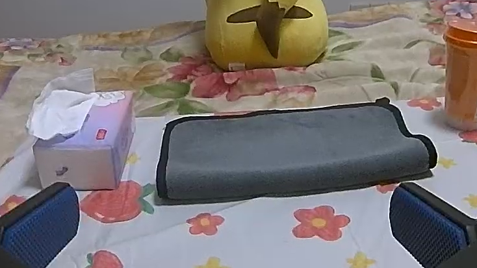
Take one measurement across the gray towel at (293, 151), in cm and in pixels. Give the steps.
Physical size ≈ 30.0 cm
Opposite edges: (158, 164), (429, 139)
Size in pixels = sqrt((429 - 158)^2 + (164 - 139)^2) = 272 px
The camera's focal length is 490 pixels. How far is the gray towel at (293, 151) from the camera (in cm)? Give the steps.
Distance from the camera = focal length * physical size / size in pixels = 490 * 30.0 / 272 = 54.0 cm
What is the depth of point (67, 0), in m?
1.831
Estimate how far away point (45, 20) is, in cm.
184.9
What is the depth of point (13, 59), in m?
0.949
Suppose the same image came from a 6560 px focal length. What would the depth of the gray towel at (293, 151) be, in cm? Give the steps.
Distance from the camera = focal length * physical size / size in pixels = 6560 * 30.0 / 272 = 723.5 cm
